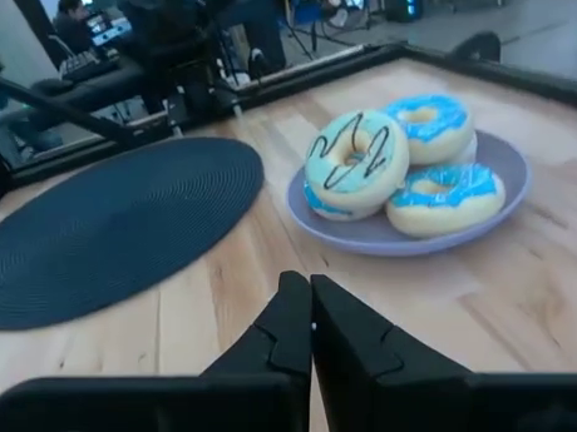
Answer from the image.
<question>For this image, determine the depth of the surface at (x=266, y=319).</question>
<answer>Its depth is about 7.8 cm.</answer>
<question>Quick one: the surface at (x=395, y=78) or the surface at (x=524, y=118), which is farther out from the camera?</question>
<answer>the surface at (x=395, y=78)</answer>
<question>Determine the distance from the surface at (x=524, y=118) to the surface at (x=24, y=87).</question>
<answer>It's about 68.0 cm.</answer>
<question>Estimate depth: the surface at (x=345, y=236).</question>
<answer>Estimated at 32.5 cm.</answer>
<question>Distance of the surface at (x=198, y=187) from the lens?</question>
<answer>Roughly 48.1 cm.</answer>
